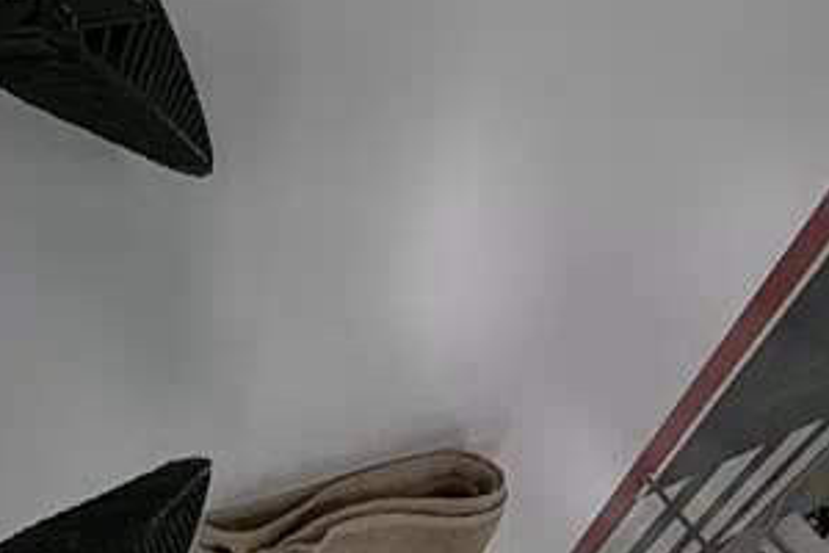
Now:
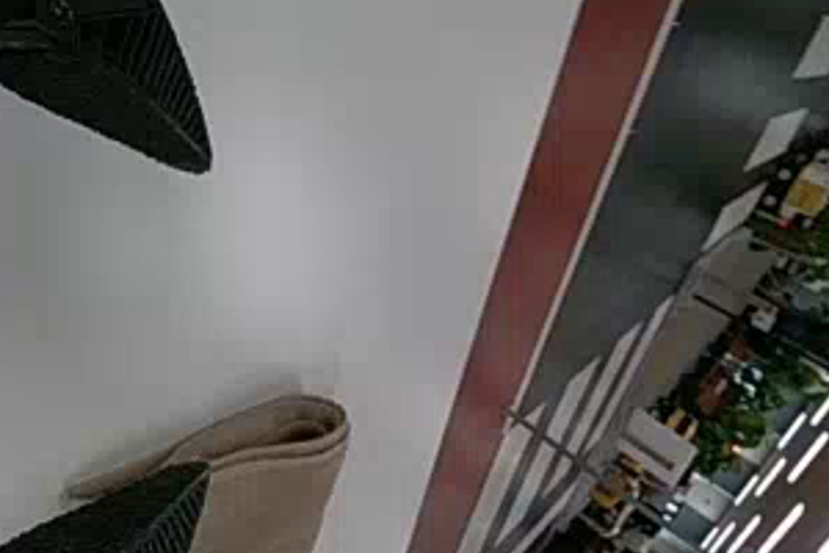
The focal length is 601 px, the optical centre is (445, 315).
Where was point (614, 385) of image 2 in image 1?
[772, 480]
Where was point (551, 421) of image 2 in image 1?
[690, 500]
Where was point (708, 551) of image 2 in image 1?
out of view
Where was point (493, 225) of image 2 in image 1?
[713, 326]
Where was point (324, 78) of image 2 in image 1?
[585, 164]
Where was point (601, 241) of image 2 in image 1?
[797, 324]
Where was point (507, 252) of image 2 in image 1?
hidden
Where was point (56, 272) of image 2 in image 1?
[273, 328]
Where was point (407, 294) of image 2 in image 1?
[600, 385]
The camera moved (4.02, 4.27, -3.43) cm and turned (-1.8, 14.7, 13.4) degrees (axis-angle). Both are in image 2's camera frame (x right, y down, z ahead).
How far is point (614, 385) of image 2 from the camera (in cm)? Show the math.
In image 1: (772, 480)
Lens distortion: small
Without the rotation = (772, 480) rotated by (1.8, -14.7, -13.4) degrees = (616, 390)
Shift in y = 390 - 385 = 5 px, too small to triangulate
Depth by eye ~ 618.3 cm
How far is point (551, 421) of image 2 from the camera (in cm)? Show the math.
In image 1: (690, 500)
Lens distortion: small
Without the rotation = (690, 500) rotated by (1.8, -14.7, -13.4) degrees = (554, 427)
Shift in y = 427 - 421 = 6 px, too small to triangulate
Depth by eye ~ 485.6 cm
